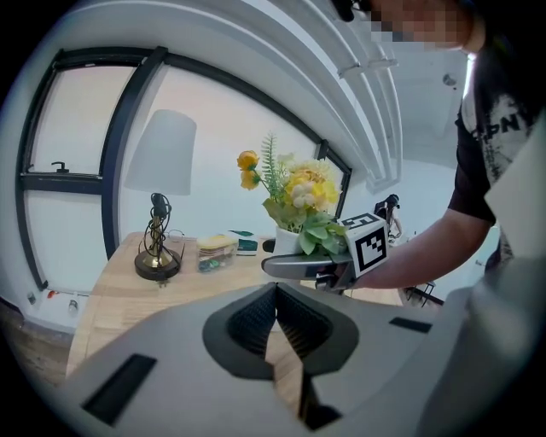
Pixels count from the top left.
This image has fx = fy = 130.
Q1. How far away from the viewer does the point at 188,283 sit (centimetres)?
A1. 26.6 centimetres.

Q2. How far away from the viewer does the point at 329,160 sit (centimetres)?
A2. 148.4 centimetres.

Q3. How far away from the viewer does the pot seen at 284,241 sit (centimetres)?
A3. 18.7 centimetres.

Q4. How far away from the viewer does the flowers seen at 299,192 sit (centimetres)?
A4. 17.6 centimetres.

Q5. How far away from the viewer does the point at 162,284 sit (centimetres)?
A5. 22.9 centimetres.

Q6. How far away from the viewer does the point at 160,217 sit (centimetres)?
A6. 25.7 centimetres.

